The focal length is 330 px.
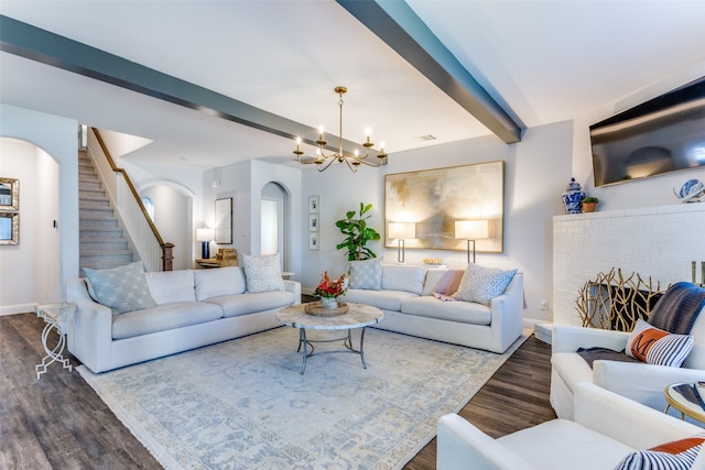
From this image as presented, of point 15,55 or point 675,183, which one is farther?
point 675,183

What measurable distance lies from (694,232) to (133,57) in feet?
15.8

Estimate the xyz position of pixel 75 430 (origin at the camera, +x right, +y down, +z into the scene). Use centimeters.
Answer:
(-173, 122, 206)

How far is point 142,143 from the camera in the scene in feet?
17.9

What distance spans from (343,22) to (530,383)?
10.3 ft

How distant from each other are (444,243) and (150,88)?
4.19 meters

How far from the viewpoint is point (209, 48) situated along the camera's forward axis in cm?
258

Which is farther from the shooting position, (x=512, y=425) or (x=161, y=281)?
(x=161, y=281)

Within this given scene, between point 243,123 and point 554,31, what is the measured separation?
301 cm

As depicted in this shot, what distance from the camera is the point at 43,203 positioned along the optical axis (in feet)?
17.1

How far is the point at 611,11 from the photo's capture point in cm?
212

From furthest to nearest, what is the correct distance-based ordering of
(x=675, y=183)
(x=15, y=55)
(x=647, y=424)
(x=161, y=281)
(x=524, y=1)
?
(x=161, y=281) > (x=675, y=183) > (x=15, y=55) > (x=524, y=1) > (x=647, y=424)

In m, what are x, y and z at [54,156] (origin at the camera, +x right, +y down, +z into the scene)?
(-3.63, -0.95, 4.03)

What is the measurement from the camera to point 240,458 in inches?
71.4

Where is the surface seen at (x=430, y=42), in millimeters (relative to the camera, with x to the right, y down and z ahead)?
(540, -1340, 2301)

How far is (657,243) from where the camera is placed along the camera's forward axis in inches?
118

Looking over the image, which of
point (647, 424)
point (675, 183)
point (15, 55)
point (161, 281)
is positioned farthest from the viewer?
point (161, 281)

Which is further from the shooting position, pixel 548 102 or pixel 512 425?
pixel 548 102

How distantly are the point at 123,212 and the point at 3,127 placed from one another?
8.38 feet

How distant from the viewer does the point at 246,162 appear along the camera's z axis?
251 inches

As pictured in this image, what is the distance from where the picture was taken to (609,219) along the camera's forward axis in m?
3.45

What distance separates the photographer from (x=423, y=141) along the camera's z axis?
5.08 metres

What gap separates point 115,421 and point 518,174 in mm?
4949
